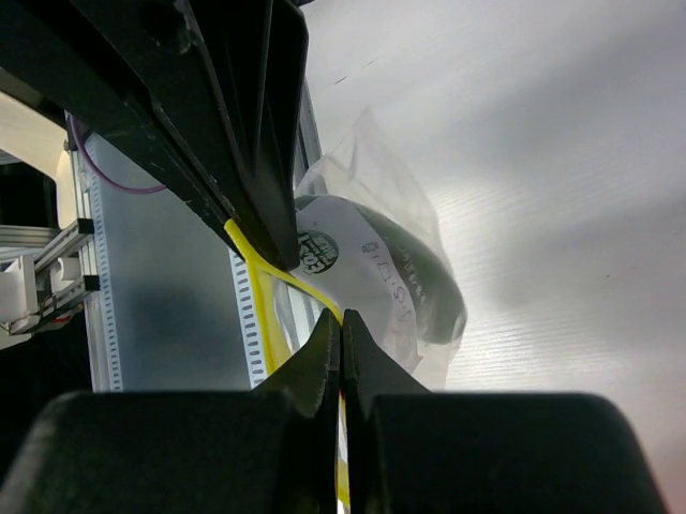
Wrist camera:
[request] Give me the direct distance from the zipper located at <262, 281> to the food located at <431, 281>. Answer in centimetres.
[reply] 8.5
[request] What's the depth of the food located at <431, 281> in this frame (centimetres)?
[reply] 18.6
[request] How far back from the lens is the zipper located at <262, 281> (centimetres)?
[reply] 13.0
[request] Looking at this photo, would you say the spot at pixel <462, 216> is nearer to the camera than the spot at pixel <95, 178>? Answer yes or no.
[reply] yes
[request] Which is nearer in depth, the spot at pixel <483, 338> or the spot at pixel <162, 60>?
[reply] spot at pixel <162, 60>
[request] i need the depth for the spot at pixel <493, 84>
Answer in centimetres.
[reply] 32.8
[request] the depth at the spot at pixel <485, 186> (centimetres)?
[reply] 33.1
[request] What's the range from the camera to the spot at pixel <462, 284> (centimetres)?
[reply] 34.2
